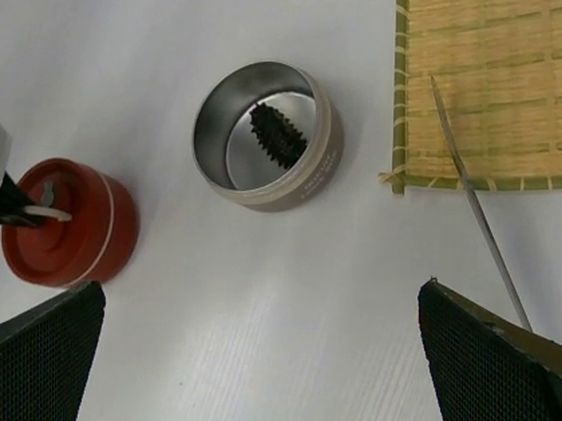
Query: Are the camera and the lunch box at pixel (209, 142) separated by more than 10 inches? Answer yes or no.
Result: Yes
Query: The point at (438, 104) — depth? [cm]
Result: 38.4 centimetres
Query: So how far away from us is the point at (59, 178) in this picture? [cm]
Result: 46.7 centimetres
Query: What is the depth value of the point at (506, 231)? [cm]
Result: 35.3 centimetres
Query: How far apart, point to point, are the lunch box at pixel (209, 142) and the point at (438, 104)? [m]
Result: 0.183 metres
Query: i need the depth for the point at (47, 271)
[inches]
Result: 17.8 inches
